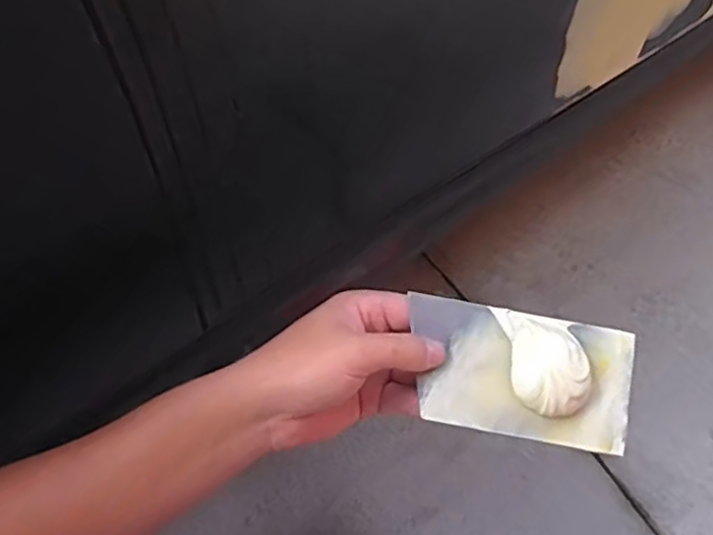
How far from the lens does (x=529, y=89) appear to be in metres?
0.743

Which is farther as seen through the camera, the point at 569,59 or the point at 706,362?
the point at 706,362

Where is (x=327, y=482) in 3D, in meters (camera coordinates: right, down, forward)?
(-0.038, 0.287, 0.896)

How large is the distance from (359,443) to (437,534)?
15.3 cm

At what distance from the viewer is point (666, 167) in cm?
117.2

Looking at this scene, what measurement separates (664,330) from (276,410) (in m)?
0.803

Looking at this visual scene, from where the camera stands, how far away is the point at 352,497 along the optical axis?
0.885 m

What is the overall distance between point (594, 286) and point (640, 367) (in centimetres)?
14.3

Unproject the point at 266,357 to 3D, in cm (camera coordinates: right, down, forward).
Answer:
(-5.3, 5.3, 39.1)

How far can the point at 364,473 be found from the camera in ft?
2.948

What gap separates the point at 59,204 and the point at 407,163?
338mm

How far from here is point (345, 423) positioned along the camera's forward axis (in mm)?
423

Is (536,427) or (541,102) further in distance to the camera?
(541,102)

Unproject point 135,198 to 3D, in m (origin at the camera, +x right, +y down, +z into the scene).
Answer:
(-0.166, -0.052, 0.499)

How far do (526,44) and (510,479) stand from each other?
548 mm

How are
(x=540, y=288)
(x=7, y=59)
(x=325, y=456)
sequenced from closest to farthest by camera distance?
(x=7, y=59) → (x=325, y=456) → (x=540, y=288)

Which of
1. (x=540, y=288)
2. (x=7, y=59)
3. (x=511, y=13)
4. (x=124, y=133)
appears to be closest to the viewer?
(x=7, y=59)

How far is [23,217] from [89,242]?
0.198ft

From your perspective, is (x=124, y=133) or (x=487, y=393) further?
(x=124, y=133)

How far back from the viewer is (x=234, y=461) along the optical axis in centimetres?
39.6

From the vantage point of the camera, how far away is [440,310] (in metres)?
0.414

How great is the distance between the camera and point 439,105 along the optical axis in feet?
2.095

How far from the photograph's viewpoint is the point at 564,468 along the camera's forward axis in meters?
0.891
